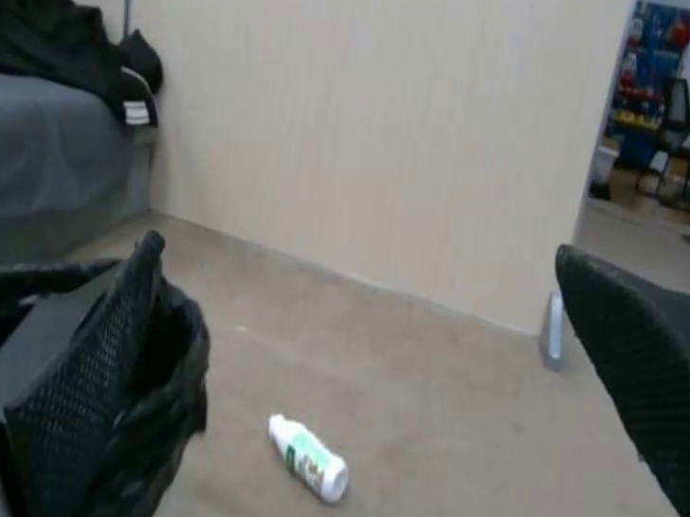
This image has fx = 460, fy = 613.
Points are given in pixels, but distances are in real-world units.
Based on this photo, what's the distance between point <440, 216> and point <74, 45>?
Approximately 3.4 ft
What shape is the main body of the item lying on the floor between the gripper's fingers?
Roughly cylindrical
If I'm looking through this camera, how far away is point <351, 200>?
Approximately 4.2 ft
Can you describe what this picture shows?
A white bottle with a green and white label lies on a beige floor in front of a pale partition, with dark gripper fingers at either side and a doorway to another area at the right.
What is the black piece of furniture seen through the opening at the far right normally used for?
Sitting on
